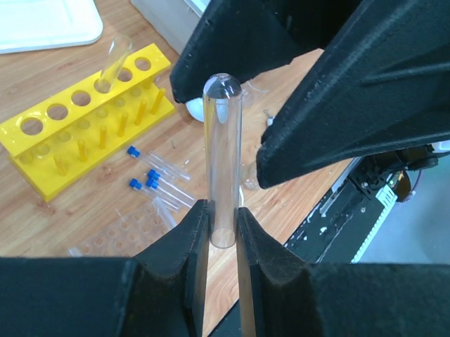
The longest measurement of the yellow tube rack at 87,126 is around 24.2 cm.
